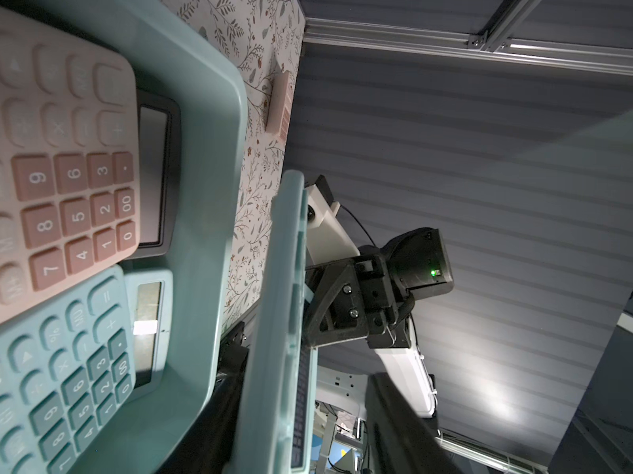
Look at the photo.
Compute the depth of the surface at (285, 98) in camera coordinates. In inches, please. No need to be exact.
22
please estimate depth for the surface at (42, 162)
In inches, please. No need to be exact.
4
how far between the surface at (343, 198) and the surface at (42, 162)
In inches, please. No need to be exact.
28
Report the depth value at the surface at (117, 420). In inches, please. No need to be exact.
8
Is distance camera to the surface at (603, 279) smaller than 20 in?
no
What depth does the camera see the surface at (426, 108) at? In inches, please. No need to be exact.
28
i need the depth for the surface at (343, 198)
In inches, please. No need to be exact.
31
